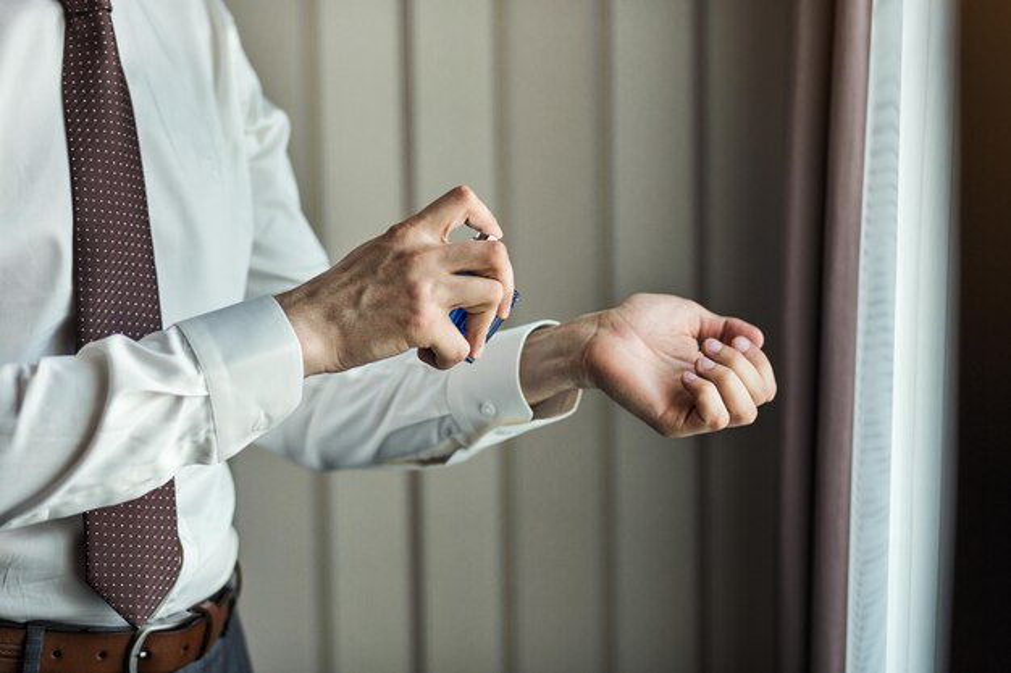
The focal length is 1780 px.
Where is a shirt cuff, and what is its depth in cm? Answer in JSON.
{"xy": [247, 368], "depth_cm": 139.8}
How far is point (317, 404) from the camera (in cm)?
185.9
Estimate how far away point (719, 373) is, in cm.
157.8
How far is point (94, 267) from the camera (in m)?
1.55
